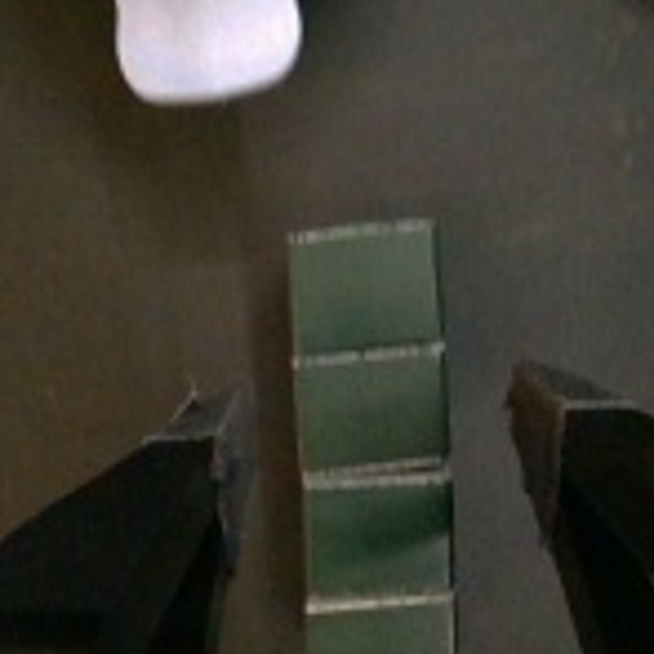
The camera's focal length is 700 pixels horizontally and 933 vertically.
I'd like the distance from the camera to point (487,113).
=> ~18.8 cm
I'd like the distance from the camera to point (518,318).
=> ~18.7 cm
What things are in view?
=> A row of green blocks, a white rounded object and two dark gripper fingers are on or above a dark surface.
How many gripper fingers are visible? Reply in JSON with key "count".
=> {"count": 2}
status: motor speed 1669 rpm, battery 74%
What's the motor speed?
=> 1669 rpm
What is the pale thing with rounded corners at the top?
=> a smooth white object, partly out of view
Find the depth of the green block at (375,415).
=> ~14.3 cm
